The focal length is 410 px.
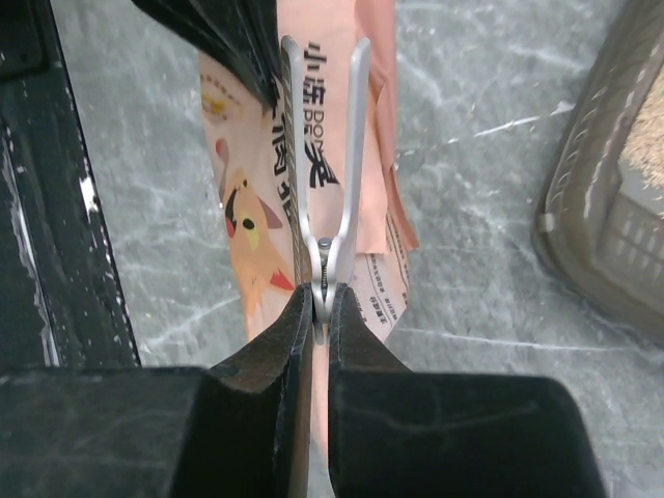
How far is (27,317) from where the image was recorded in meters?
0.339

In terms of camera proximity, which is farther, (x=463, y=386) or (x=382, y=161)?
(x=382, y=161)

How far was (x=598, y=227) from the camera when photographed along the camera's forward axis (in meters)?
0.274

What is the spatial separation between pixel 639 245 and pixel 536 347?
118mm

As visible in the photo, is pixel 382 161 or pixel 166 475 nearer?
pixel 166 475

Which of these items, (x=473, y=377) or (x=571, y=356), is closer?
(x=473, y=377)

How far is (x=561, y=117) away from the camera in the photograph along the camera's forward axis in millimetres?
361

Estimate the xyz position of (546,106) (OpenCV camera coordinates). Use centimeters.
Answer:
(18.5, -12.6, 36.2)

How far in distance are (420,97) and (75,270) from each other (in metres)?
0.335

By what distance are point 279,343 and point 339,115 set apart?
0.162m

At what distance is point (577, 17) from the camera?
0.367 m

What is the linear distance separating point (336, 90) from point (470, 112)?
182mm

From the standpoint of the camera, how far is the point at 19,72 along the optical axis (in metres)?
0.351

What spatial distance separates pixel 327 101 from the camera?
22.7cm

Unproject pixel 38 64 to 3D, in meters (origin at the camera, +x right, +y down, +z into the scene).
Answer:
(-0.261, -0.158, 0.351)

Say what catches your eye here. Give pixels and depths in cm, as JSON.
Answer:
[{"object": "clip", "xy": [354, 135], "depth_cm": 13.1}]

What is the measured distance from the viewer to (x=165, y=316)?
346 millimetres

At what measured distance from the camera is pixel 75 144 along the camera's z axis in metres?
0.353
